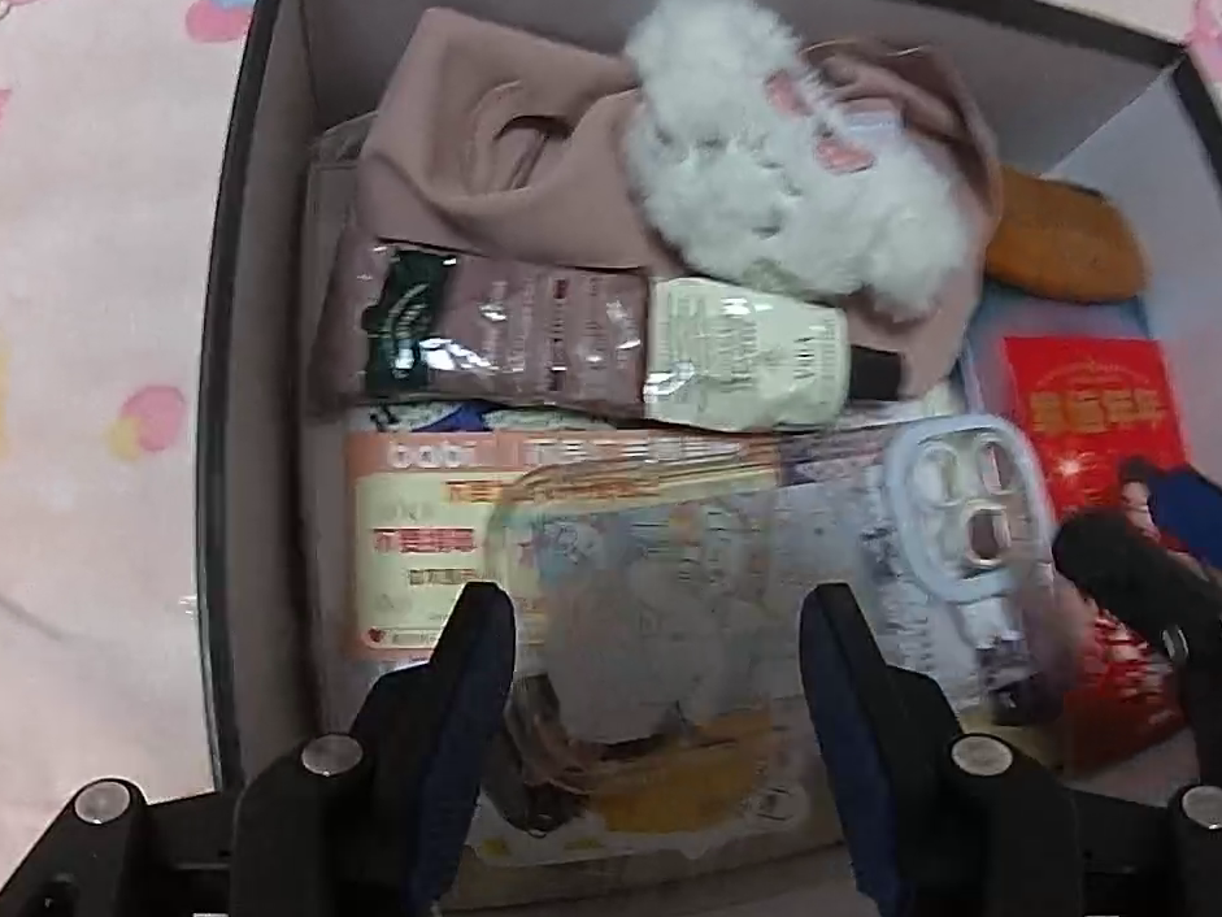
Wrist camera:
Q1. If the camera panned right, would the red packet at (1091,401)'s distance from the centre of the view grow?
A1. No.

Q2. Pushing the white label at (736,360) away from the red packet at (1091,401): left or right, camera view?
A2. Left.

